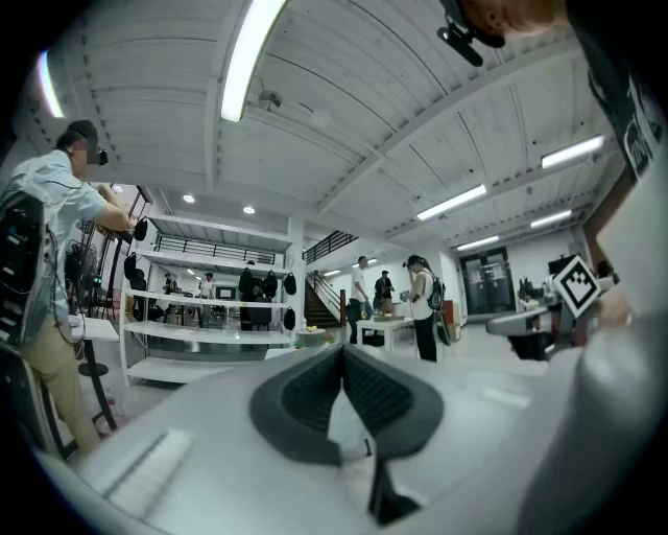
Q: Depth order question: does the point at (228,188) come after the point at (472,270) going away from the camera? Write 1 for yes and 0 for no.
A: 0
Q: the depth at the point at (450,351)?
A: 2.38m
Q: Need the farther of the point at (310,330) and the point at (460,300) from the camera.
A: the point at (460,300)
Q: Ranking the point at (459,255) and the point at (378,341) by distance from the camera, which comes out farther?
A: the point at (459,255)
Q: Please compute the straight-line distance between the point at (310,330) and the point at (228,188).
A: 2.52m
